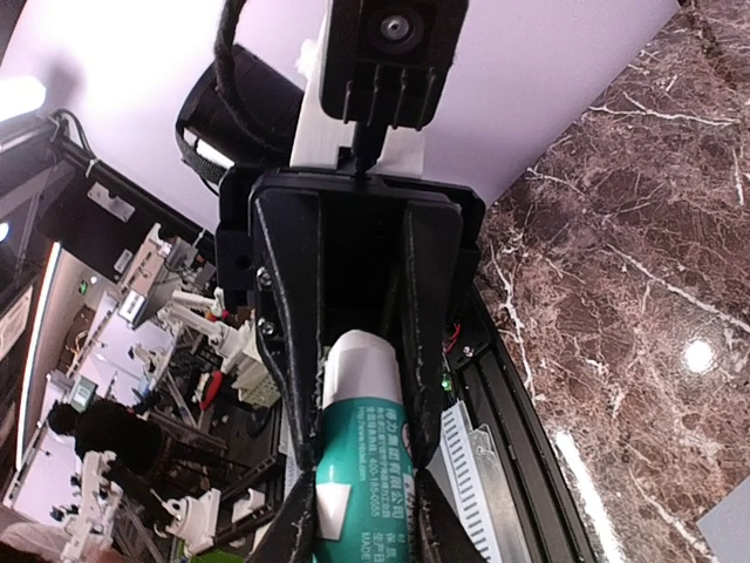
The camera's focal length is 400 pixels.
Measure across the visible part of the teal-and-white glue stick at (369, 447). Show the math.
Actual span ≈ 1.8 cm
Edge pixels: (323, 446), (408, 448)
Span in the image = √((408 − 323)² + (448 − 446)²) = 85 px
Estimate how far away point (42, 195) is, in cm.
331.8
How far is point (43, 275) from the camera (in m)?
3.700
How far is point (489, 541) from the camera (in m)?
0.334
